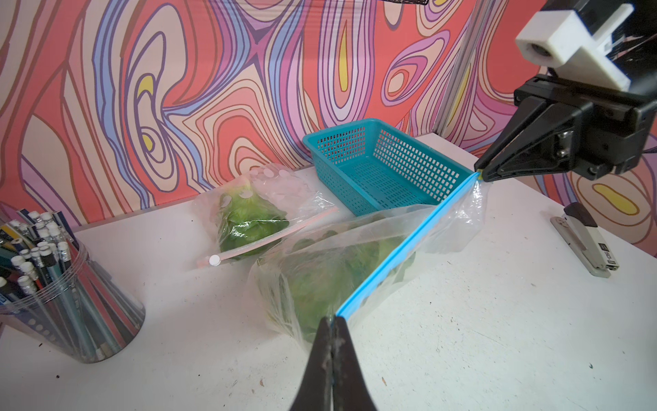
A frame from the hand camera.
- Is the spot at <501, 232> further away from the camera than the spot at <579, 126>?
a) Yes
b) No
- a
- How far is the spot at <269, 107> beyond the spot at <391, 341> as seen from the camera?
a) 9 inches
b) 14 inches
c) 3 inches
d) 5 inches
- a
- Where along the depth axis is the spot at <561, 19>, counting from the camera?
a) 10 inches
b) 14 inches
c) 21 inches
d) 6 inches
- d
- Range to the spot at <281, 70>?
a) 21 inches
b) 30 inches
- a
- does the spot at <288, 100> sit further than 42 inches away from the lens
a) No
b) Yes
- a
